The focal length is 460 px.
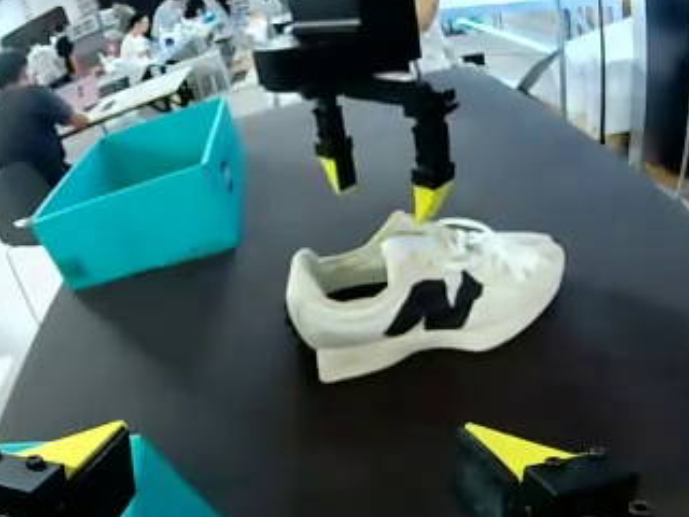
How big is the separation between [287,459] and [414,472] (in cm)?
11.1

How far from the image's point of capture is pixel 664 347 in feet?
1.22

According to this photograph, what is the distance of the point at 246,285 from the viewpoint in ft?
1.90

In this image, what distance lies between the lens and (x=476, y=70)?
1.14 metres

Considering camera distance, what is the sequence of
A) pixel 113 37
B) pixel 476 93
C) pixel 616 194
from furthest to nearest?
pixel 113 37, pixel 476 93, pixel 616 194

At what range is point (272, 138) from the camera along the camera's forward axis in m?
0.99

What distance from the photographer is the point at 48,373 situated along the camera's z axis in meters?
0.50

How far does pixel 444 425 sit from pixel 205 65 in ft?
8.78

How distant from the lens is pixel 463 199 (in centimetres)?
64.6

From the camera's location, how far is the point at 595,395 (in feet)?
1.17

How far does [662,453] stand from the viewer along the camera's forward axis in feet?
0.95

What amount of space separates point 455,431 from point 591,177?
47.6cm

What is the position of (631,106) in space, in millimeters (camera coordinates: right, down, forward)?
(1475, -754, 1885)

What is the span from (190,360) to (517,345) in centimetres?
35.2

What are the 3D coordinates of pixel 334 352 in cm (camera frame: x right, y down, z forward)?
(-0.8, 8.7, 41.7)

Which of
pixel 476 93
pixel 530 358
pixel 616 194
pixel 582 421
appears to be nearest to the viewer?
pixel 582 421

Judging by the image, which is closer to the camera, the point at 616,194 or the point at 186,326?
the point at 186,326

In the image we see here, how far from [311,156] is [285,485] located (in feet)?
2.13

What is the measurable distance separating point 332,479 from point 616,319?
1.066 ft

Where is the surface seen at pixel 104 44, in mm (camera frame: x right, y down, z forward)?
(-2922, -2697, 4646)

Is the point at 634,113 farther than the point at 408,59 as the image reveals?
Yes

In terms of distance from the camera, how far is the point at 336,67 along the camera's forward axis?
255 mm
